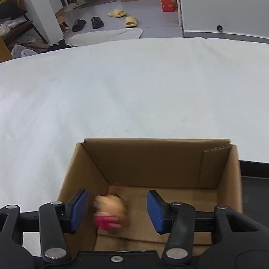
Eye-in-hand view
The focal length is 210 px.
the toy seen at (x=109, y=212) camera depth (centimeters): 19.3
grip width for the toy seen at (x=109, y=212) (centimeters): 3.1
